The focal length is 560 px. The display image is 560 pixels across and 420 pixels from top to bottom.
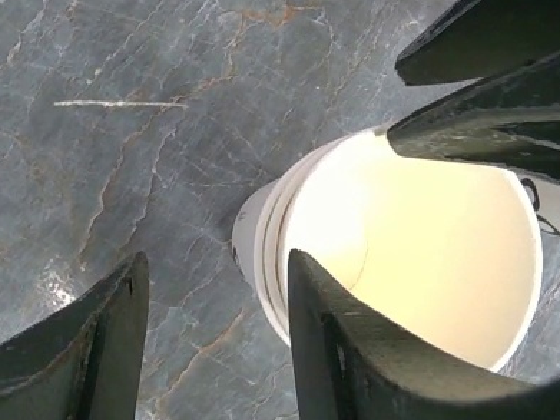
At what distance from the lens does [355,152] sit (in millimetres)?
186

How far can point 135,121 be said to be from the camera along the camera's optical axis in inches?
11.54

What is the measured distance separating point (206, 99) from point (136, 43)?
0.157ft

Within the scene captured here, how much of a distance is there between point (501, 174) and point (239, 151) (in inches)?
6.00

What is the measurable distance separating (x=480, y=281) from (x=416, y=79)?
0.077 metres

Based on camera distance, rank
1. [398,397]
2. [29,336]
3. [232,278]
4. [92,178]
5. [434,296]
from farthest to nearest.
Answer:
[232,278], [92,178], [434,296], [29,336], [398,397]

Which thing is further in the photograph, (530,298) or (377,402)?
(530,298)

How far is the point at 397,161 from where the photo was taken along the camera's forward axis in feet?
0.670

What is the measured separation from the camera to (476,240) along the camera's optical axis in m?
0.207

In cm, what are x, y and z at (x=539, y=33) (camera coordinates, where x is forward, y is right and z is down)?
(14.8, 6.6, -4.5)

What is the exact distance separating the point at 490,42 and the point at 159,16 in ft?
0.643

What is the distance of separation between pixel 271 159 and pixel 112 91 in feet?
0.309

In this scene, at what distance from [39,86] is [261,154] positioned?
0.124m

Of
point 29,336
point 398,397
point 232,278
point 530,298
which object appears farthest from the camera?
point 232,278

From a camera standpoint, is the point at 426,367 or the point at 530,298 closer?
the point at 426,367

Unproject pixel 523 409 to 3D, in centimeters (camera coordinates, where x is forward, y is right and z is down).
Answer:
(4.1, 1.7, 1.4)

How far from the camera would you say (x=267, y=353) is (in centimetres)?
31.5

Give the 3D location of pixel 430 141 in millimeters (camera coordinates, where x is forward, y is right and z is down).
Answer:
(154, 40, -18)

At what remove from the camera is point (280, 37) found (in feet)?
1.035

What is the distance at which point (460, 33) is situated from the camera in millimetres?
153

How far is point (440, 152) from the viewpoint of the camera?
0.523ft

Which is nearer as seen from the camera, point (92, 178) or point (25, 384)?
point (25, 384)

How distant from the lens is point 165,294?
29.9 centimetres
